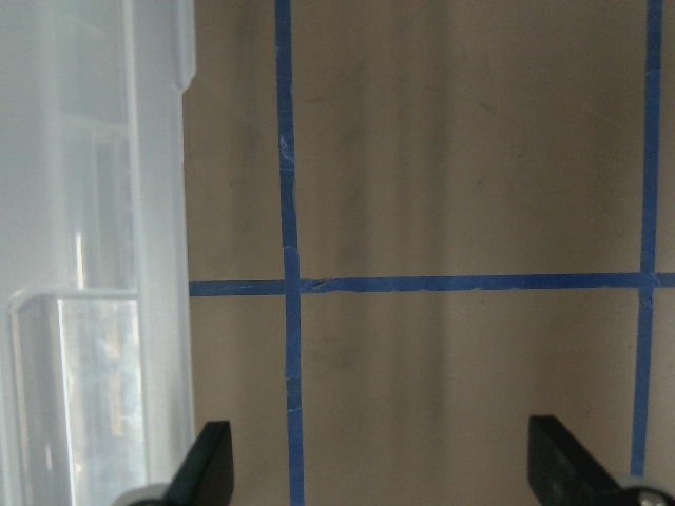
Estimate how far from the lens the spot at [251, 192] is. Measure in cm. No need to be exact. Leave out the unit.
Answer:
32
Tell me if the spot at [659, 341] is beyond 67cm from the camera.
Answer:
No
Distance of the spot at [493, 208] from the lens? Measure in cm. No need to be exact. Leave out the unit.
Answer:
32
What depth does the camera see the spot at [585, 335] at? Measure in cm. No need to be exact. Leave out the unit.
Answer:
33
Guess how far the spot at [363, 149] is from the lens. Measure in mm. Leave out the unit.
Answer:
316
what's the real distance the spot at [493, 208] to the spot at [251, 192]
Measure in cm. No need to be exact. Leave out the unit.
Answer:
16
